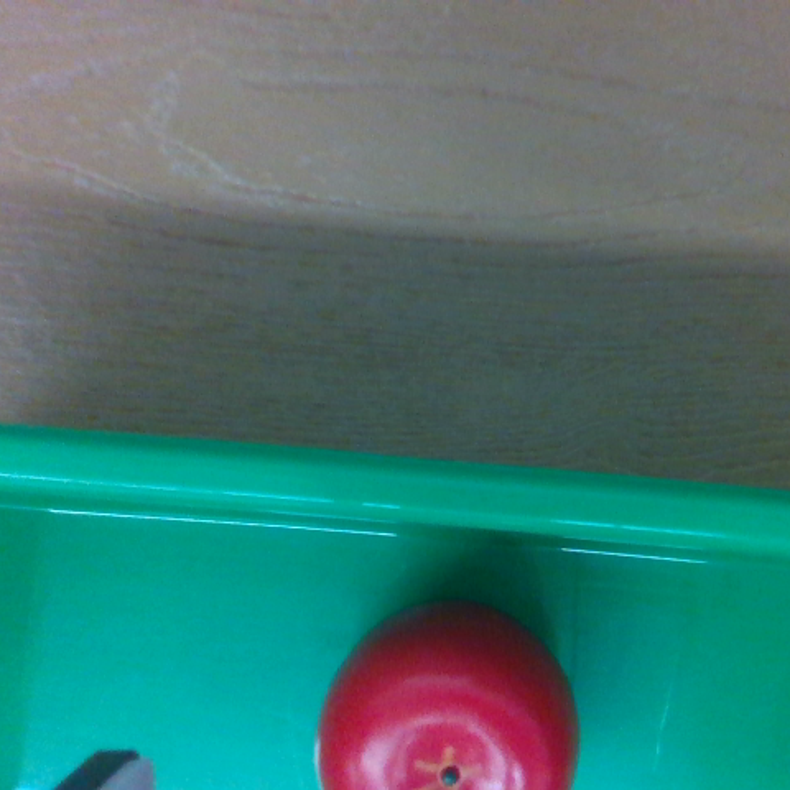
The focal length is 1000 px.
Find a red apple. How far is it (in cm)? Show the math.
Location: (446, 705)
Edge pixels: (328, 696), (571, 696)
Apparent size = 571 − 328 = 243 px
Actual size ≈ 7.0 cm
Distance from the camera = focal length × actual size ÷ apparent size = 1000 × 7.0 ÷ 243 = 28.8 cm
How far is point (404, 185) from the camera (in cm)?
34.0
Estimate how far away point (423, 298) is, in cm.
34.1
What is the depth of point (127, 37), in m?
0.340
